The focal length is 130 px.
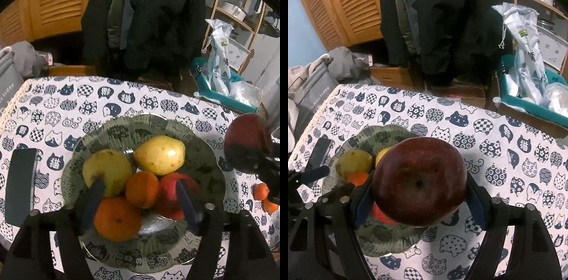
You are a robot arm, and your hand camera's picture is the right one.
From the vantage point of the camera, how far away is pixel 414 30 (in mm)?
339

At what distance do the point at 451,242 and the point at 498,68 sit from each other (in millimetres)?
535

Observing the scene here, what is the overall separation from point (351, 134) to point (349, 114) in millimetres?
75

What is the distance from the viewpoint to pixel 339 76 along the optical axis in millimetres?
555

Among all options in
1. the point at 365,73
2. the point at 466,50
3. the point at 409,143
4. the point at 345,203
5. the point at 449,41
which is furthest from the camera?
the point at 365,73

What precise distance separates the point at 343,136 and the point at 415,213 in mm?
339

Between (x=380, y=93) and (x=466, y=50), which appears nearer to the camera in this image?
(x=380, y=93)

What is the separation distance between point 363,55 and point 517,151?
97.2 centimetres

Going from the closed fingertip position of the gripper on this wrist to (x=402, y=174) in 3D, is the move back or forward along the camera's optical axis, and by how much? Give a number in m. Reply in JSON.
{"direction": "back", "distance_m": 0.050}

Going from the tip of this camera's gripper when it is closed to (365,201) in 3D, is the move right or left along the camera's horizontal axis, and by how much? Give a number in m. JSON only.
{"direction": "left", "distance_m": 0.035}

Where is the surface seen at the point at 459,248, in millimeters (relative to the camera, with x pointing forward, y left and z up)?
(148, -51, -164)

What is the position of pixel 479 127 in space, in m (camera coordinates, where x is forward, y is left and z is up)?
(0.246, -0.101, 0.024)

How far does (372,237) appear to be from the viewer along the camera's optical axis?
0.180 metres

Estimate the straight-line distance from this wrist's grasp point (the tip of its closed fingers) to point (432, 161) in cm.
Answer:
5.3

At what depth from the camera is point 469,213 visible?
0.174 metres

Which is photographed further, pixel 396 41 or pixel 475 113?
pixel 396 41

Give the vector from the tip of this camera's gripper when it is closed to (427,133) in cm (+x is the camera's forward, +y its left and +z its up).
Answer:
(14.6, -0.6, 4.9)

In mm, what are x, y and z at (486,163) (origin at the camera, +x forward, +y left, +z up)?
(205, -98, -38)

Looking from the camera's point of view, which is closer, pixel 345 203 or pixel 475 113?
pixel 345 203

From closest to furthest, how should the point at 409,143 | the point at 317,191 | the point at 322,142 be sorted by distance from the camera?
1. the point at 409,143
2. the point at 317,191
3. the point at 322,142

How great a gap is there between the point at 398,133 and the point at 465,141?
14.3cm

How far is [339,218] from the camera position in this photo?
51 mm

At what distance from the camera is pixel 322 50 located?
25.14 inches

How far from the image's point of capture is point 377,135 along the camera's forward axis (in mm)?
299

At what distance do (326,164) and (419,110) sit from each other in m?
0.293

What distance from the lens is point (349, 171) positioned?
0.649 ft

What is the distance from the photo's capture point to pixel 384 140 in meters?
0.293
